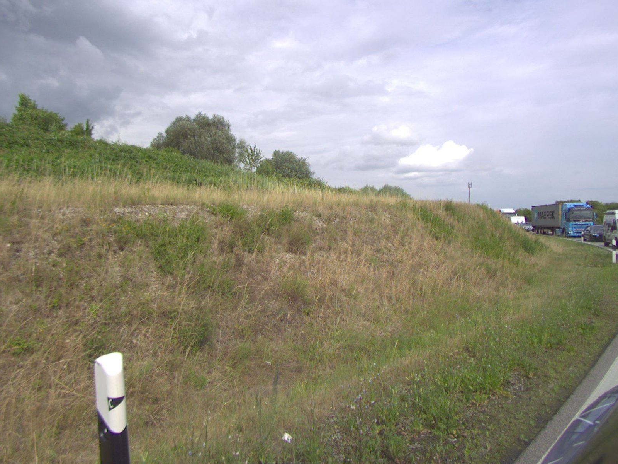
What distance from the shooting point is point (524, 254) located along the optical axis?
59.9 ft

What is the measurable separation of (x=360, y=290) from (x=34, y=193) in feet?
21.6

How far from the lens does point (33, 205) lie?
612cm

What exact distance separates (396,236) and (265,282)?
20.3 ft

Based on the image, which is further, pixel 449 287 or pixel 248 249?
pixel 449 287

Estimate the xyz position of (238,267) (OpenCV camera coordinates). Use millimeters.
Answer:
(-1270, 606, 6796)

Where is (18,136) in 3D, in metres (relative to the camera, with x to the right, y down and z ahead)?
(-13.56, -4.29, 16.90)

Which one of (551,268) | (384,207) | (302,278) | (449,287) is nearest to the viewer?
(302,278)

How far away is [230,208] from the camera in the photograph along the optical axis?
8.20 metres

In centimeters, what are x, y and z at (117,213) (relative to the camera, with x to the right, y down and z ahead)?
(-343, -32, 663)

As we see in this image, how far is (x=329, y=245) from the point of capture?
928 cm

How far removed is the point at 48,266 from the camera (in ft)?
16.3

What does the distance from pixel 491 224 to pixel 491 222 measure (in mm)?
412

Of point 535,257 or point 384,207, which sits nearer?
point 384,207

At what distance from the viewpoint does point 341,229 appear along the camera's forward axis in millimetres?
10534

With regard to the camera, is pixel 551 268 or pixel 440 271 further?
pixel 551 268

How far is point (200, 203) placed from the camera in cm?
842

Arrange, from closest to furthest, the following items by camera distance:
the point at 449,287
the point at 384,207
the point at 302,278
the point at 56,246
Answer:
the point at 56,246 < the point at 302,278 < the point at 449,287 < the point at 384,207

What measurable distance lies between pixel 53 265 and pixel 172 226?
2058mm

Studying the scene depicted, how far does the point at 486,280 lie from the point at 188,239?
916cm

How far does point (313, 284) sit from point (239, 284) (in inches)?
52.0

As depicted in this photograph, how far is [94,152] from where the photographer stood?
19.0 m

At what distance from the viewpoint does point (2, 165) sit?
34.4ft
